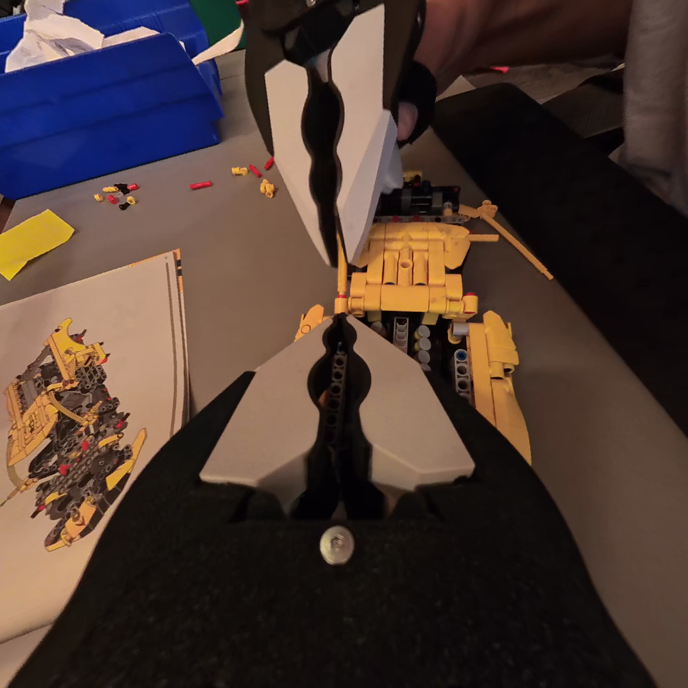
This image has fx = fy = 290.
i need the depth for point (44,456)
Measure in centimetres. 18.9 cm
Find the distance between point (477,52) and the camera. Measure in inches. 8.4 in
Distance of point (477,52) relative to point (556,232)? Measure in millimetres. 145 mm
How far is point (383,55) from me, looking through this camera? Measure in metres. 0.120 m
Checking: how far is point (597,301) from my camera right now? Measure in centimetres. 19.2 cm
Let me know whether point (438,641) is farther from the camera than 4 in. no
